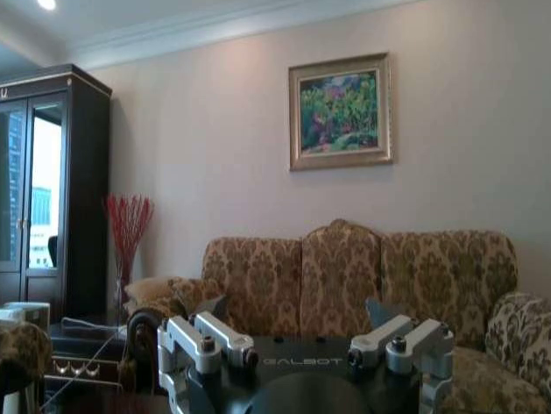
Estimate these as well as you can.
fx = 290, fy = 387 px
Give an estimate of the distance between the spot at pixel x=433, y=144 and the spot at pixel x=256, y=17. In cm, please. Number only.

161.6

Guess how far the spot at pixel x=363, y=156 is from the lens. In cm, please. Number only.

214.1

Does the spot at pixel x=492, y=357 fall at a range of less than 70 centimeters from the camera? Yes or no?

No.

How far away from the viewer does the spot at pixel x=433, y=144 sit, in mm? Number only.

2024

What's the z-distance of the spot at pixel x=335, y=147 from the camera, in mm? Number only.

2199

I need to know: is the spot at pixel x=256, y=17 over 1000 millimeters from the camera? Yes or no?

Yes.

